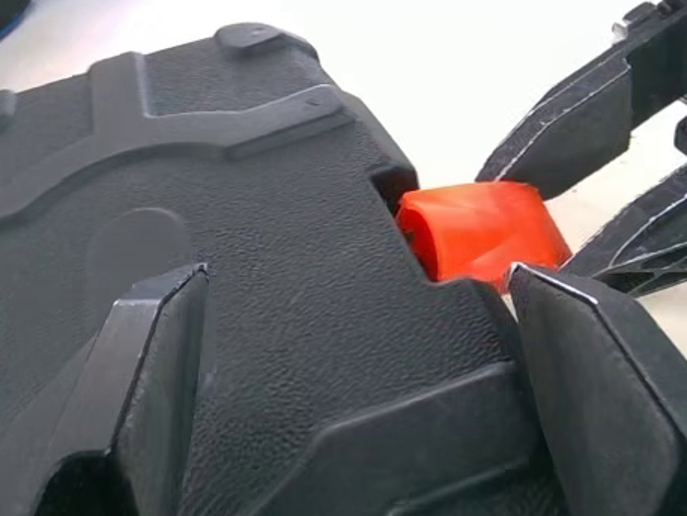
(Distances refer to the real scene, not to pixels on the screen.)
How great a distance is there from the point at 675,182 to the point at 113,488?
4.61 inches

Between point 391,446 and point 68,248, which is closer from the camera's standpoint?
point 391,446

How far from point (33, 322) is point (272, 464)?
2.64 inches

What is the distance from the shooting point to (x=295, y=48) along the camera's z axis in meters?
0.193

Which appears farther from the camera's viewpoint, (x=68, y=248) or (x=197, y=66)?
(x=197, y=66)

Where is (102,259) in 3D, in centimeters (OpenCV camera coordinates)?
(-5.7, 0.0, 13.8)

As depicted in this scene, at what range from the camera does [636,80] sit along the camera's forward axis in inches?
6.05

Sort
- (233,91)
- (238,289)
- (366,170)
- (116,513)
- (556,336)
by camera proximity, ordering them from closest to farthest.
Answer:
(116,513) < (556,336) < (238,289) < (366,170) < (233,91)

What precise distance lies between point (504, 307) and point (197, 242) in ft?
0.230

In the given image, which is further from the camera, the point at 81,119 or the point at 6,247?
the point at 81,119

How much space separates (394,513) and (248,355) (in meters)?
0.039

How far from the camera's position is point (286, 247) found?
0.134 metres

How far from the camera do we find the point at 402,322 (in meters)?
0.116

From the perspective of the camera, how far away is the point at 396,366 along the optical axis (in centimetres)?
10.9

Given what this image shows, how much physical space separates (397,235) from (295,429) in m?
0.050

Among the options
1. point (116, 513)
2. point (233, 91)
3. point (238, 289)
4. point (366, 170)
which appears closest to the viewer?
point (116, 513)

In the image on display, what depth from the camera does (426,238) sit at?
5.26 inches

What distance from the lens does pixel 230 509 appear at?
97mm

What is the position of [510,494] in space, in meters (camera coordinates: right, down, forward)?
(0.027, 0.039, 0.098)

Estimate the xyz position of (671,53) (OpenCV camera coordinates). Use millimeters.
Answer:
(83, -52, 153)

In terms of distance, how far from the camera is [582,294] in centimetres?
8.5

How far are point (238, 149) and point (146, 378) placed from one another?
100 millimetres

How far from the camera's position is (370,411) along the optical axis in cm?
10.2
